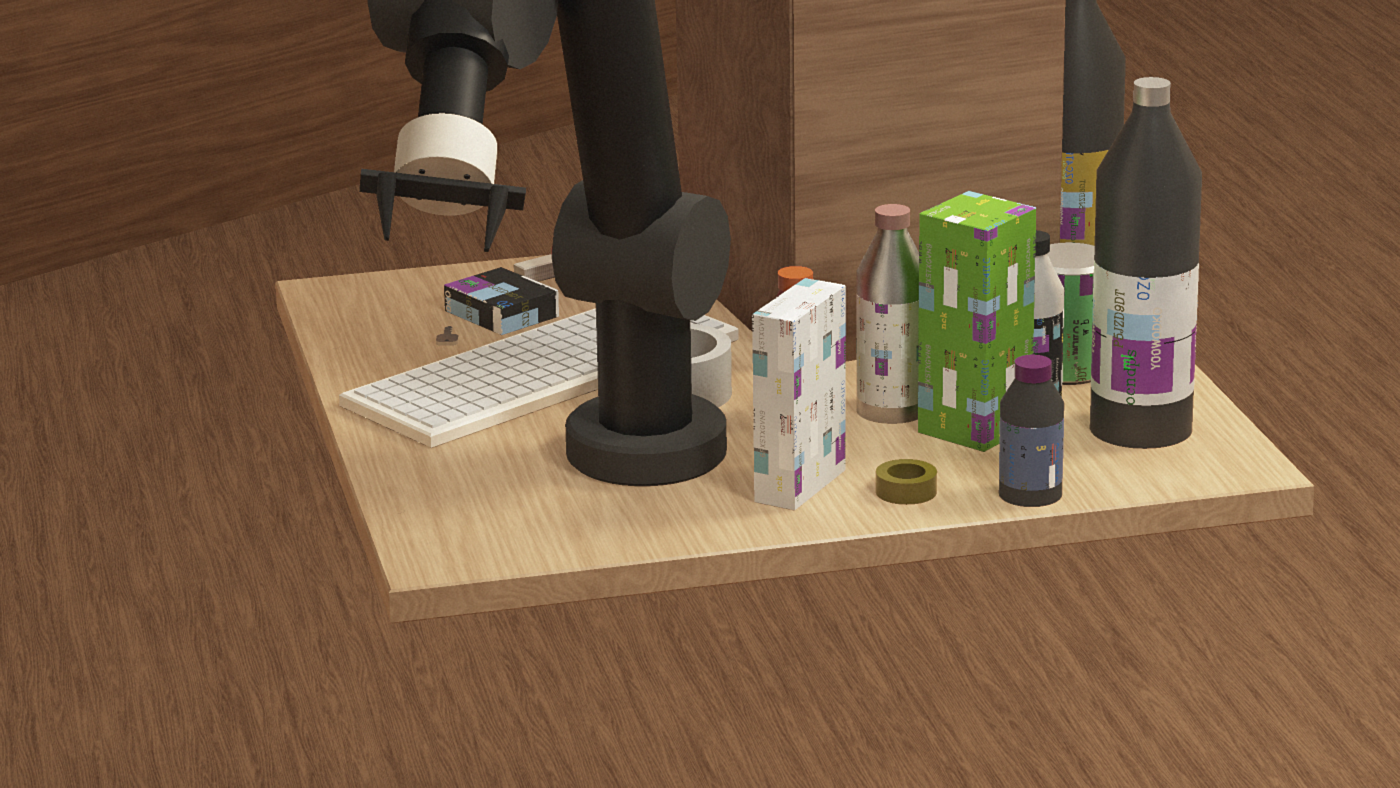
Question: What depth does the camera see the bottle at (x=1031, y=436) at?
Answer: 2.95 metres

Question: What depth does the camera see the box at (x=972, y=313) at?
Answer: 3.05 metres

Question: What depth does the camera see pixel (x=1239, y=362) at?
Answer: 5.18 metres

Question: What depth does the camera see pixel (x=1398, y=231) at?
Answer: 5.67 metres

Question: What depth does the camera see pixel (x=756, y=411) at?
Answer: 2.96 metres

Question: What depth does the camera see pixel (x=839, y=117) at?
Answer: 3.19 metres

Question: Between pixel (x=914, y=298) and the bottle at (x=1031, y=436), what's the distance?
Answer: 0.21 metres

